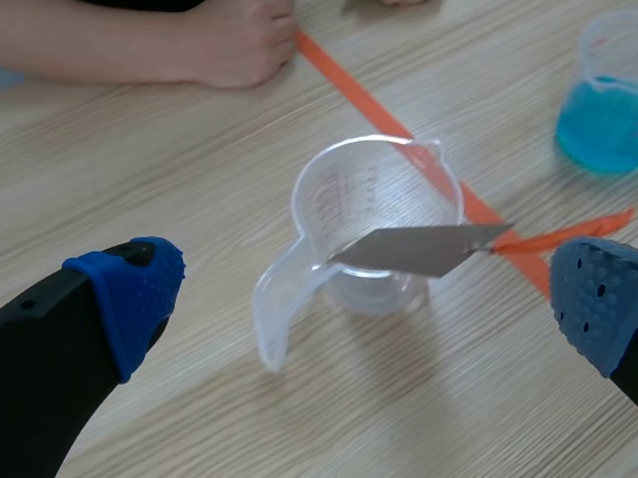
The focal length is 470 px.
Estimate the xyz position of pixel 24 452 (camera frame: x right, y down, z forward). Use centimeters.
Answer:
(-4.5, 3.3, 7.1)

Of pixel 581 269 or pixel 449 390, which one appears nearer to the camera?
pixel 581 269

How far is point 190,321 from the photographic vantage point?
0.321 metres

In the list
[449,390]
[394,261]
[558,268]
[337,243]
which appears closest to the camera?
[558,268]

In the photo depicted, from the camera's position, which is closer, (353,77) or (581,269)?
(581,269)

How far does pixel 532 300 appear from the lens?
12.00 inches

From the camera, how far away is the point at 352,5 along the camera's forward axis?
502 millimetres

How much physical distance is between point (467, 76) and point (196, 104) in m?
0.254

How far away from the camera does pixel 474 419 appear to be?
26.9 centimetres

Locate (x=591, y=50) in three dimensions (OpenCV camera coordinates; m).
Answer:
(0.205, -0.142, 0.341)

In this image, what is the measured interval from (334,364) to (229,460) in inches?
3.29

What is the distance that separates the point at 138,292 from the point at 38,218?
34.5cm

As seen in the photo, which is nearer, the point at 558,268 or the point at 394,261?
the point at 558,268

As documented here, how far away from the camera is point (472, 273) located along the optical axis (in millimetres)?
319

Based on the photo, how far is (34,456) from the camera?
0.073 meters

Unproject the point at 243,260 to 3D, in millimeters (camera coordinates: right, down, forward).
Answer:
(-55, 16, 343)

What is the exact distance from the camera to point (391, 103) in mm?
416

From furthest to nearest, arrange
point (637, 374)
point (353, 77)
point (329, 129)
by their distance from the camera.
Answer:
1. point (353, 77)
2. point (329, 129)
3. point (637, 374)

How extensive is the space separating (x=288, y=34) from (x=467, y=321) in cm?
29.0

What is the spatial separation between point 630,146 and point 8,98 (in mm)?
558

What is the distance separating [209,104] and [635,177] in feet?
1.200

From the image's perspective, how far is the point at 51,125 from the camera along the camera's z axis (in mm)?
442

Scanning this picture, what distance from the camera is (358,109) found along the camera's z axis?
0.416 meters
